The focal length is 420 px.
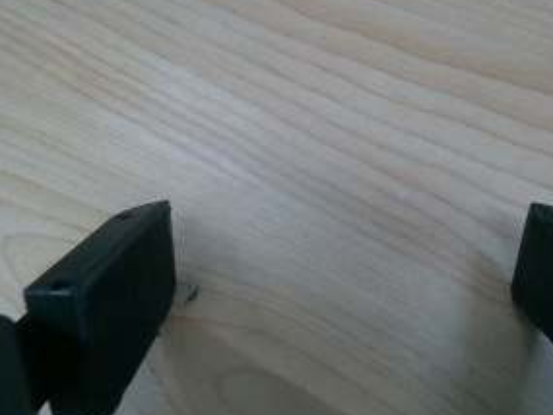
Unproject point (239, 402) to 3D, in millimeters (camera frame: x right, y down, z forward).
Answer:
(-8, 44, 95)

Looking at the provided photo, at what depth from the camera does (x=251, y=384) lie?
9.6 cm

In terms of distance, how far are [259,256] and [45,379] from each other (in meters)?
0.06

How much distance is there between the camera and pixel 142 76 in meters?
0.14

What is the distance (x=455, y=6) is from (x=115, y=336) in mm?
148

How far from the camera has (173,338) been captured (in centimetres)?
10.2

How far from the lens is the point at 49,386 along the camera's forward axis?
0.210 feet

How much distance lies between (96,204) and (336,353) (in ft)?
0.25

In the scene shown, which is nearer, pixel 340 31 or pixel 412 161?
pixel 412 161

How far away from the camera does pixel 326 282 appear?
0.344ft

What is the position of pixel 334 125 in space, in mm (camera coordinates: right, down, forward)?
(17, -25, 125)

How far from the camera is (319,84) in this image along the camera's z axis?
0.13 m

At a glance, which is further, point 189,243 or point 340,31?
point 340,31

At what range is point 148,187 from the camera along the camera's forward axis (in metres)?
0.12

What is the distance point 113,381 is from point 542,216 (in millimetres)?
83

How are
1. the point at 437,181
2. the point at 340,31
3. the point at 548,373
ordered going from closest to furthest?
1. the point at 548,373
2. the point at 437,181
3. the point at 340,31

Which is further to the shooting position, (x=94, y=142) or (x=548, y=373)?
(x=94, y=142)

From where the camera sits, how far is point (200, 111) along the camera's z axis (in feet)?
0.43

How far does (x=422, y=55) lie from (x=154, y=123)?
0.09 meters

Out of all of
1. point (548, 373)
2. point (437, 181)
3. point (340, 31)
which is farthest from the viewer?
point (340, 31)

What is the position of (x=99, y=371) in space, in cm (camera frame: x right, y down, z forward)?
(-2.7, 2.5, 6.6)

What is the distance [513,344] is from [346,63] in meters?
0.10

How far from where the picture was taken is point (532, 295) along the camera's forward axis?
0.08 m
